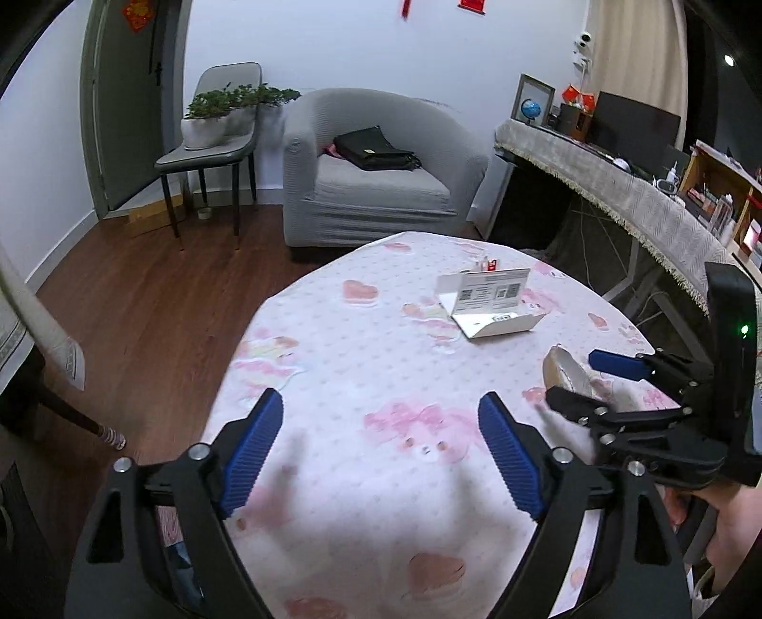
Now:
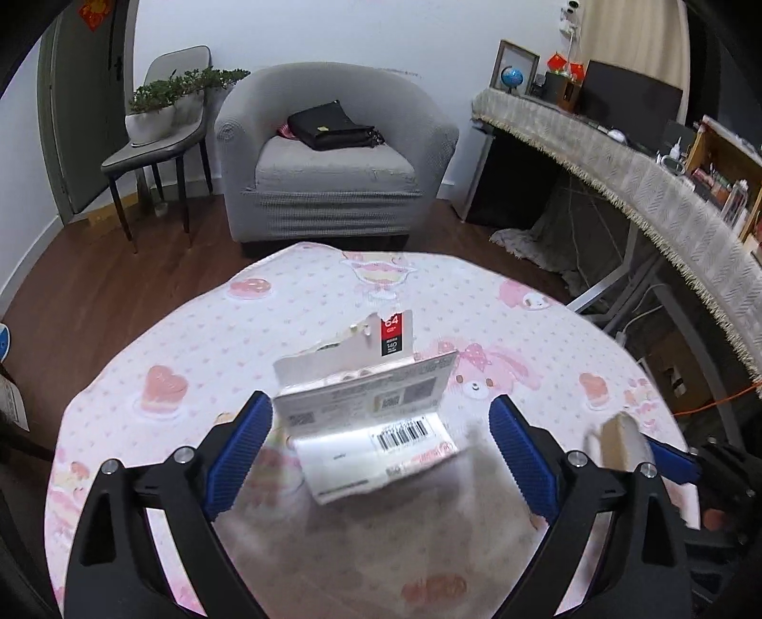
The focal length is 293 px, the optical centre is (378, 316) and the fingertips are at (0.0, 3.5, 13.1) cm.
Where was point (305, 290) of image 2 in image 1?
[432, 252]
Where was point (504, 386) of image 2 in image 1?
[546, 308]
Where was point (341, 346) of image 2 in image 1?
[470, 272]
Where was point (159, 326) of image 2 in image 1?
[339, 261]
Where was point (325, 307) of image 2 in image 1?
[446, 262]
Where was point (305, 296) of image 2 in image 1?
[433, 255]
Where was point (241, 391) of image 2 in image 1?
[414, 294]
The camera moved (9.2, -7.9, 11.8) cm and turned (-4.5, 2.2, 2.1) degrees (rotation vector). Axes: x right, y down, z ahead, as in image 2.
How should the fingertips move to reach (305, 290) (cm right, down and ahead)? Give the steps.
In image 1: (432, 252)
Lens distortion: small
With the camera's turn undone = (432, 252) rotated by (4.5, -2.2, -2.1) degrees = (419, 226)
Shift in x = 419 - 305 = 114 px
Pixels from centre = 419 - 378 = 41 px
Depth = (focal length * move right - pixels from centre * move ahead) / shift = (293 * 9.2 - 41 * 11.8) / 114 = (2695.6 - 483.8) / 114 = 2211.8 / 114 = 19.4 cm
Right of the camera = (x - centre x) * depth / focal length = (305 - 378) * 19.4 / 293 = -4.8 cm
Down from the camera = (y - centre y) * depth / focal length = (290 - 316) * 19.4 / 293 = -1.7 cm
From the fingertips = (right, down, depth) - fingertips = (-4.8, -1.7, 19.4) - (0.0, 3.5, 13.1) = (-4.8, -5.2, 6.3) cm
Is that point where the fingertips would close? no
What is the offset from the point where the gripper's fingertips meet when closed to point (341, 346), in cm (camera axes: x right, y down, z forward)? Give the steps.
In image 1: (470, 272)
Lens distortion: small
With the camera's turn undone = (470, 272) rotated by (4.5, -2.2, -2.1) degrees = (457, 246)
Shift in x = 457 - 341 = 116 px
Pixels from centre = 457 - 378 = 79 px
Depth = (focal length * move right - pixels from centre * move ahead) / shift = (293 * 9.2 - 79 * 11.8) / 116 = (2695.6 - 932.2) / 116 = 1763.4 / 116 = 15.2 cm
Right of the camera = (x - centre x) * depth / focal length = (341 - 378) * 15.2 / 293 = -1.9 cm
Down from the camera = (y - centre y) * depth / focal length = (346 - 316) * 15.2 / 293 = 1.6 cm
From the fingertips = (right, down, depth) - fingertips = (-1.9, 1.6, 15.2) - (0.0, 3.5, 13.1) = (-1.9, -1.9, 2.1) cm
Is that point where the fingertips would close? no
